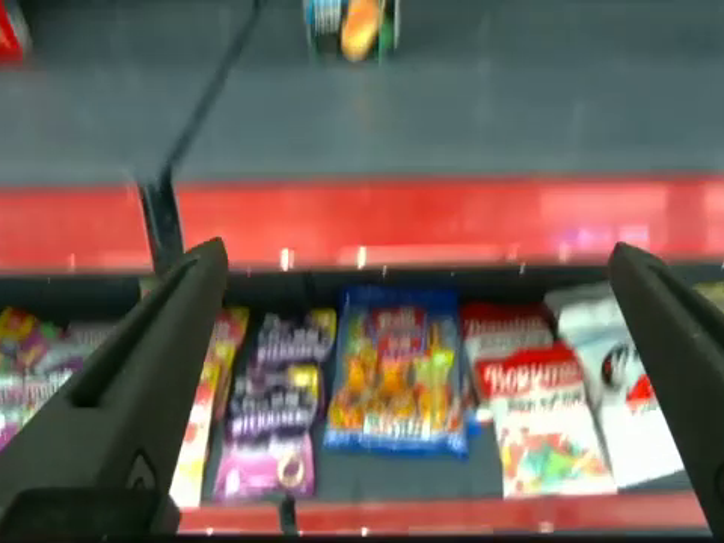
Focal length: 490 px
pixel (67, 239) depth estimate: 262 mm.
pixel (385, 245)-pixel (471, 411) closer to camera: Pixel (385, 245).
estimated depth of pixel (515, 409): 556 mm.
